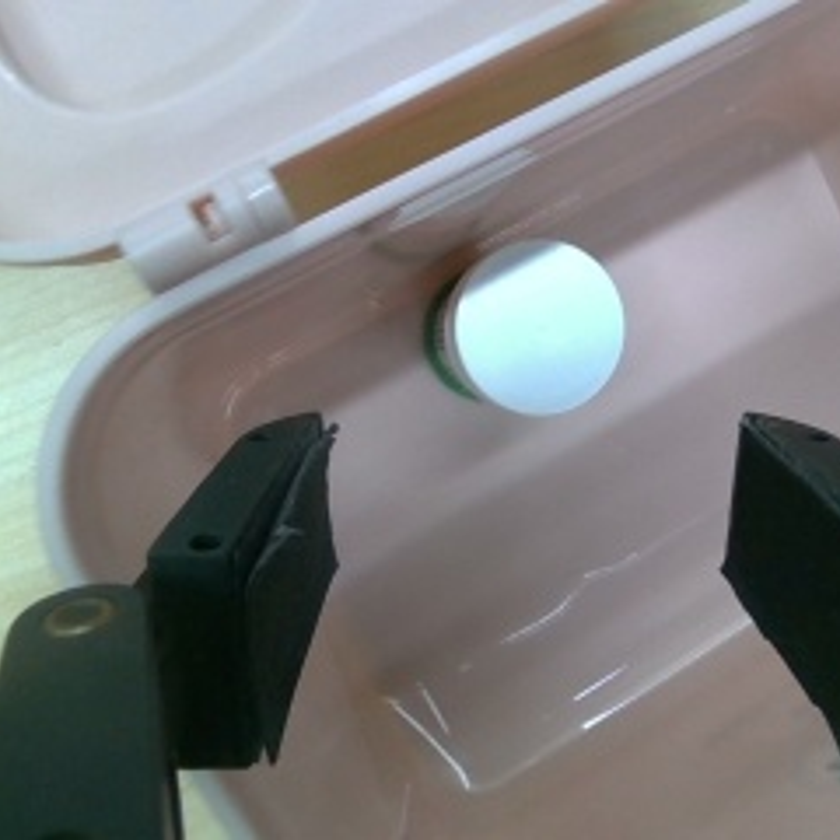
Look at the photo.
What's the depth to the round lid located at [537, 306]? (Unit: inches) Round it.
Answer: I'd estimate 7 in.
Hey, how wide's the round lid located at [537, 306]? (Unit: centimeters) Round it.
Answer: Probably around 4 cm.
